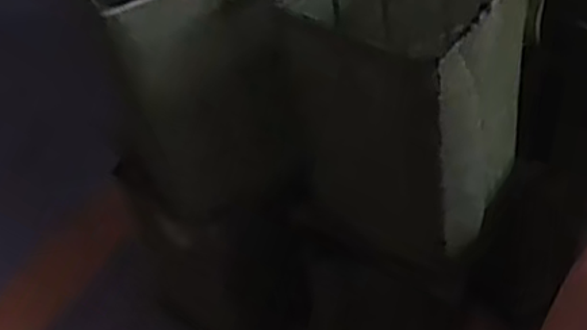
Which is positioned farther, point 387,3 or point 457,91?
point 387,3

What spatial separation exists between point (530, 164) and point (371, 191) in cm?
27.6

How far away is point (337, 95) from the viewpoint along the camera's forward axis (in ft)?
2.121

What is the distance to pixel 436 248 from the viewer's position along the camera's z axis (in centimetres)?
66.6

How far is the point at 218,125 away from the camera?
71.7 cm

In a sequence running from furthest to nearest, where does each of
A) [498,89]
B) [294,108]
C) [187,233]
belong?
[187,233]
[294,108]
[498,89]

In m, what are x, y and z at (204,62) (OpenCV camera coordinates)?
(-0.070, -0.082, 0.673)

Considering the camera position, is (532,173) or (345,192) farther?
(532,173)

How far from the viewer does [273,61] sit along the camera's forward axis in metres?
0.669

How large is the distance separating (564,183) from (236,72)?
0.429 metres

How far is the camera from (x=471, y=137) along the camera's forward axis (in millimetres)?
610

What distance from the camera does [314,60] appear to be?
62.3 centimetres

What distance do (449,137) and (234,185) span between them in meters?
0.255

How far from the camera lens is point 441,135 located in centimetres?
57.8

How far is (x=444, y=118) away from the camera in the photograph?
561 millimetres

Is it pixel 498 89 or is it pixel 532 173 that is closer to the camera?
pixel 498 89

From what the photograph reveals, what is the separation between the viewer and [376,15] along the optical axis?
713 mm

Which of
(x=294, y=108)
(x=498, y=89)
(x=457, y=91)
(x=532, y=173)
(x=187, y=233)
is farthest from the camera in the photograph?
(x=532, y=173)

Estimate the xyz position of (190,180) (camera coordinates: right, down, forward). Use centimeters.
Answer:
(-9.1, 1.4, 74.8)

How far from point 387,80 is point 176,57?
17.4cm

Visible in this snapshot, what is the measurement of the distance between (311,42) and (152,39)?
0.128 m

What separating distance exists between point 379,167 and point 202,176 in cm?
16.9

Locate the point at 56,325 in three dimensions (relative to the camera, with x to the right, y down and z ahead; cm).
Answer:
(-28.2, 19.3, 101.8)
